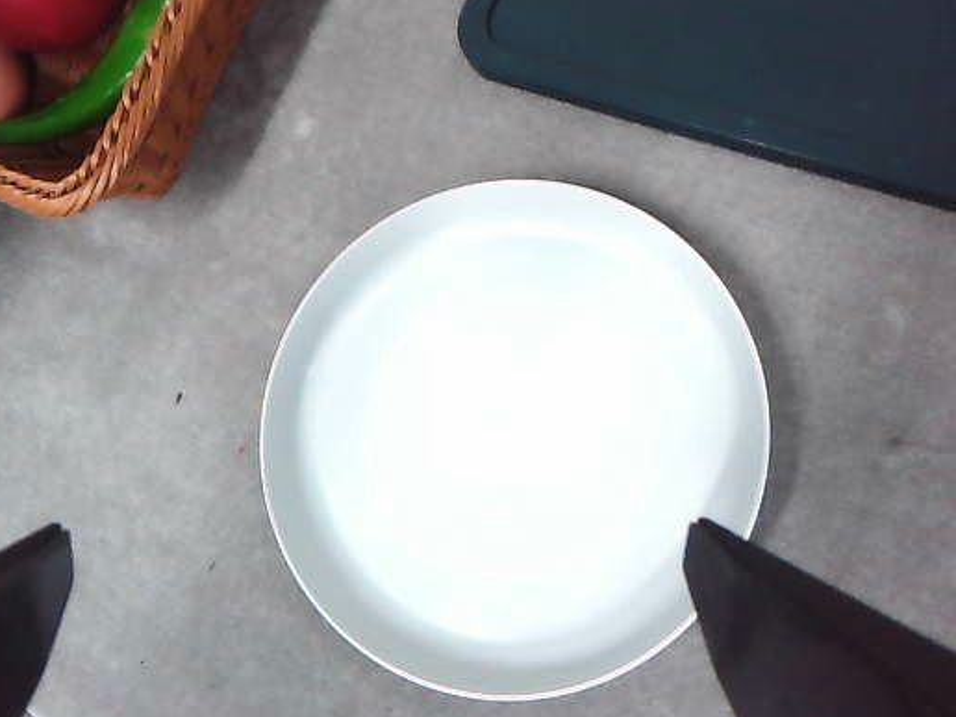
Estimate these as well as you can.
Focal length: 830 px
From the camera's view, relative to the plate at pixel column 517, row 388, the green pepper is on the left.
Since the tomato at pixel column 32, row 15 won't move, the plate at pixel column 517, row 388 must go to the left in the image to meet it.
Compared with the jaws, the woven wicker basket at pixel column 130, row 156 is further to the left in the image.
